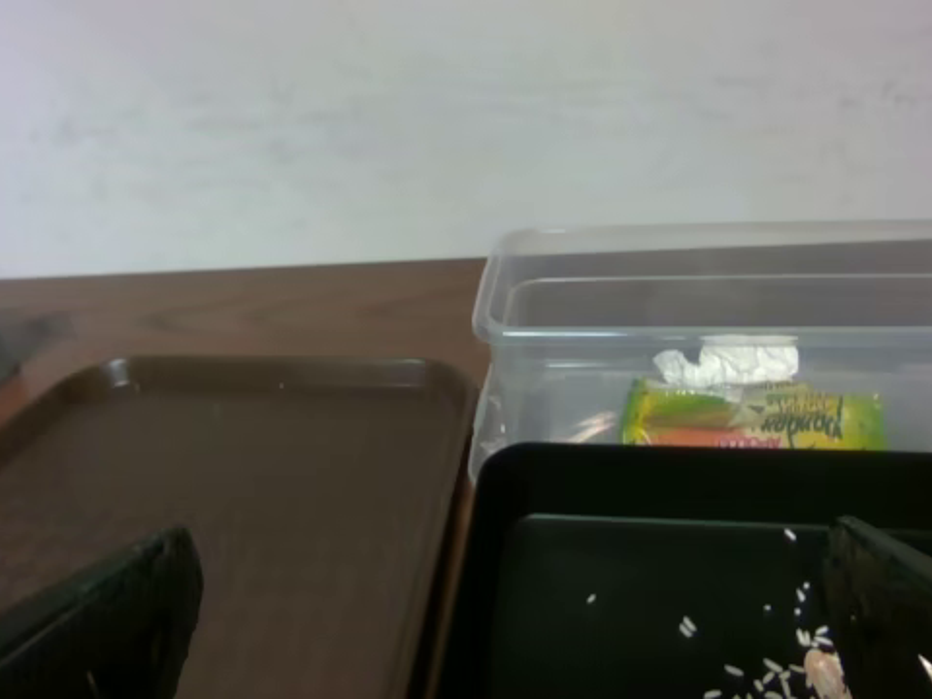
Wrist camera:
Measured from the camera, the wrapper @ (758, 412) is 32.2 centimetres away.
Seen from the wrist camera, the wrapper @ (758, 412) is offset from the fingertips by 13.2 centimetres to the right.
